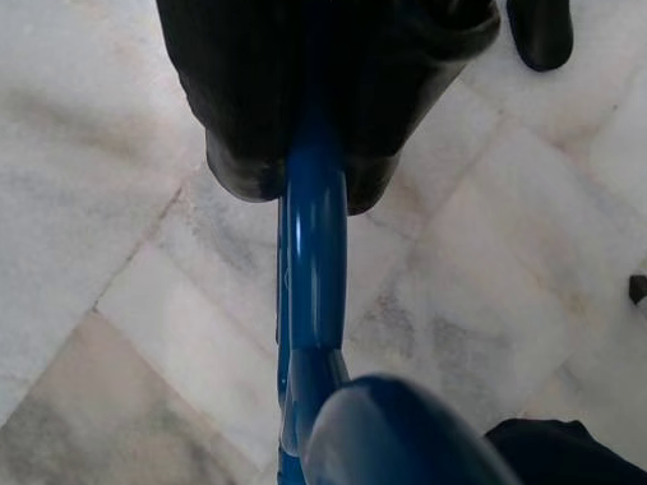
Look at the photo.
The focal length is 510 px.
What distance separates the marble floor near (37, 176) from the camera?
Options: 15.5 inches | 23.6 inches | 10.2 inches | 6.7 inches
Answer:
23.6 inches
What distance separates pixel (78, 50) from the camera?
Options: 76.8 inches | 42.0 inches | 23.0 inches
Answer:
23.0 inches
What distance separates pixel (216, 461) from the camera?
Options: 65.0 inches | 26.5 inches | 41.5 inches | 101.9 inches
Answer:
26.5 inches
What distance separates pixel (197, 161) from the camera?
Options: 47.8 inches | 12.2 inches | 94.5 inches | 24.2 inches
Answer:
24.2 inches
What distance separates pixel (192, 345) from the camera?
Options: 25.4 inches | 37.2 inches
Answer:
25.4 inches
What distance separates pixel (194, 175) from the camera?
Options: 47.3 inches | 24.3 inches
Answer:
24.3 inches
